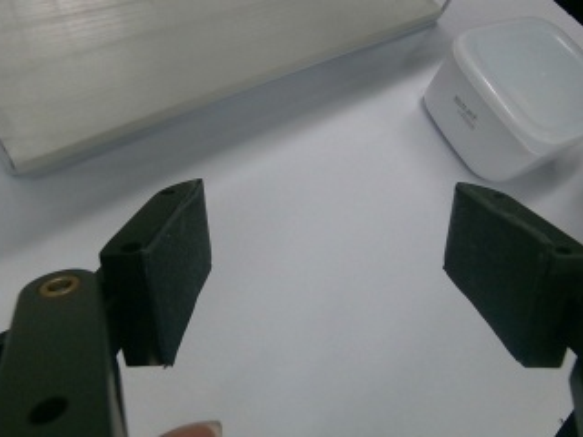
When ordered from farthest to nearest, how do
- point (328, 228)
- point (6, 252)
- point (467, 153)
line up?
point (467, 153) > point (328, 228) > point (6, 252)

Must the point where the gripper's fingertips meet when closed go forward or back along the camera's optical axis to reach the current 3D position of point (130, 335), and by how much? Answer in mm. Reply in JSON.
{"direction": "back", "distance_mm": 29}

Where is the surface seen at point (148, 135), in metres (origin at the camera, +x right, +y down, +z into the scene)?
(-0.096, -0.056, 0.269)

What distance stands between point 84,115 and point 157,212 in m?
0.197

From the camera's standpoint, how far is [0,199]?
0.229 meters

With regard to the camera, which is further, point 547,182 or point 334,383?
point 547,182

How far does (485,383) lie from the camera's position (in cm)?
24.6

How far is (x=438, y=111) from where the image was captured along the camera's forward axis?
12.61 inches

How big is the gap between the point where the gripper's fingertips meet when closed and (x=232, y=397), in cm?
14.9

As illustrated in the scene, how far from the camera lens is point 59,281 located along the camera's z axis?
7.5 centimetres

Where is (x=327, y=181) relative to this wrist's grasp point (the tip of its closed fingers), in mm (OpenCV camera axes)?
(18, -22, 179)

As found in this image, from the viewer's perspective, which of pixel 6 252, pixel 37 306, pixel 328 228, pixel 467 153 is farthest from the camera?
pixel 467 153

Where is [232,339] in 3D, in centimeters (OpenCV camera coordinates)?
(-3.3, 6.8, 22.3)

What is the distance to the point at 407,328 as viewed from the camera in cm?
25.0

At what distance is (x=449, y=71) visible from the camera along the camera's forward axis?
293mm

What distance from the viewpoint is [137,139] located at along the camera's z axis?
0.266 m

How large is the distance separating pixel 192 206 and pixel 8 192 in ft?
0.637

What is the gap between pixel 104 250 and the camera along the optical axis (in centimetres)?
7.6

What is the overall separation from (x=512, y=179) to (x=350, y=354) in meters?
0.214

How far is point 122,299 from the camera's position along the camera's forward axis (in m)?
0.076

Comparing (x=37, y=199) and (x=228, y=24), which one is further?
(x=228, y=24)

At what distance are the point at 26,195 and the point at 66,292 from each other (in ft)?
0.655

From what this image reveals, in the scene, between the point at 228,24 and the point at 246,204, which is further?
the point at 228,24

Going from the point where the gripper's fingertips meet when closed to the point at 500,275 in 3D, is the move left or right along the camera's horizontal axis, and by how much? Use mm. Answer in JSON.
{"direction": "right", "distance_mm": 39}

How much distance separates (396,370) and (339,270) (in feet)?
0.228

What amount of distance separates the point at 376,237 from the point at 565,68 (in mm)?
202

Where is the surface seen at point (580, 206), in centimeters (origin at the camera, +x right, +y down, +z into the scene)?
(25.1, -1.0, 33.5)
